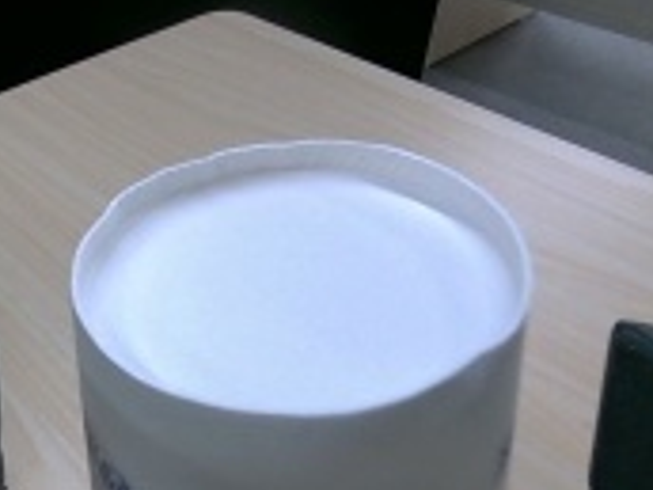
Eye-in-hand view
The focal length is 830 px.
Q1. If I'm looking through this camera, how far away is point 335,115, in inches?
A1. 20.5 in

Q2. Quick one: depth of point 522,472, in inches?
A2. 12.0 in

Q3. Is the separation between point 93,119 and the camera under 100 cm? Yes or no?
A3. yes

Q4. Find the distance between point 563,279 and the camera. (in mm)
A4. 397 mm

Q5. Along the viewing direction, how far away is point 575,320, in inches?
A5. 14.7 in

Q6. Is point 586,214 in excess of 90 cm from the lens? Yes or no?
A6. no

